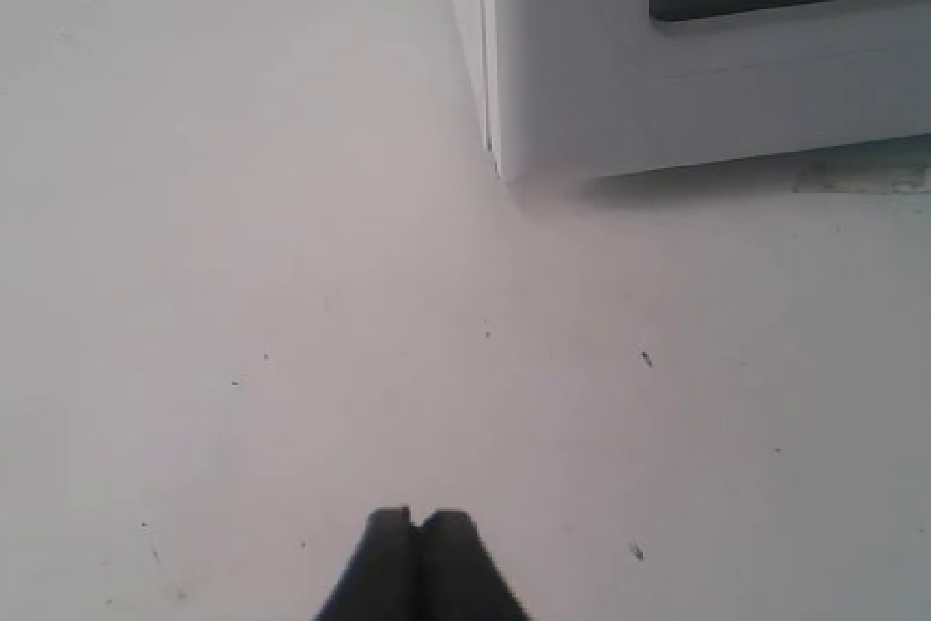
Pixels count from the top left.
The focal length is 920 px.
[request] Alignment to the microwave seen at (561, 75), two components please: lateral and vertical. Use mm. No need to be exact. Don't use digits.
[reply] Fifty-three millimetres right; forty-one millimetres up
[request] What forward distance along the approach axis separates the fingertips from the microwave seen at (561, 75)? Use mm. No need to be exact. Don't use digits.
[reply] Two hundred forty-one millimetres
